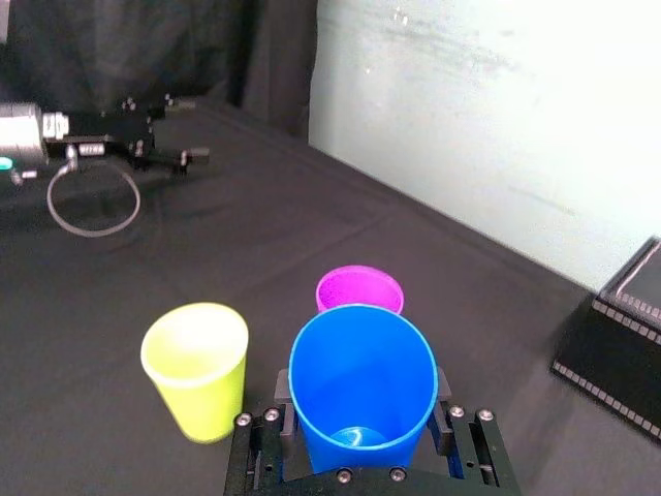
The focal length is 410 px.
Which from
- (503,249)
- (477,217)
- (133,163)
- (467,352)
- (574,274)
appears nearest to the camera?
(467,352)

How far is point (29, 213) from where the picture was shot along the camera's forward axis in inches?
19.22

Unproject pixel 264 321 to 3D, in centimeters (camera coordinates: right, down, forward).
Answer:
(-6.5, 6.3, 38.0)

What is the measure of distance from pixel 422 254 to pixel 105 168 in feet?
1.531

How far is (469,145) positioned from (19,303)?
0.724 m

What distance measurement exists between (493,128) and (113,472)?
2.392 ft

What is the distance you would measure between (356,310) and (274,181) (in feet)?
1.485

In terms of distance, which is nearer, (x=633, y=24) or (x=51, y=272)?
(x=51, y=272)

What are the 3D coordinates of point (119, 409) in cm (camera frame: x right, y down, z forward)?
(-16.0, 11.5, 29.9)

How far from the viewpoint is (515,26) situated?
637mm

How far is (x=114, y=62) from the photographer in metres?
0.744

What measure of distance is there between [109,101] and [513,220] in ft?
2.635

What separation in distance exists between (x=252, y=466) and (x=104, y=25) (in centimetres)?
82.6

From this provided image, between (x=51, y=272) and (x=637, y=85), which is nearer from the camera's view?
(x=51, y=272)

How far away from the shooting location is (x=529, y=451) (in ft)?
0.973

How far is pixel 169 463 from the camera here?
0.272 meters

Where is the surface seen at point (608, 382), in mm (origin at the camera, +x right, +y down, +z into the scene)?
(216, 101, 317)

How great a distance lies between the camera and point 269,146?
0.696m

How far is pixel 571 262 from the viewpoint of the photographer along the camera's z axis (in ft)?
2.307

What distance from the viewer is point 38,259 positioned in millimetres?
424

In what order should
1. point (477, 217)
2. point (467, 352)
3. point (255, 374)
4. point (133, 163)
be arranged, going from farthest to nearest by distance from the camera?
point (477, 217) → point (133, 163) → point (467, 352) → point (255, 374)

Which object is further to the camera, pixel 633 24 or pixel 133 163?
pixel 633 24

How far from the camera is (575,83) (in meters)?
0.603
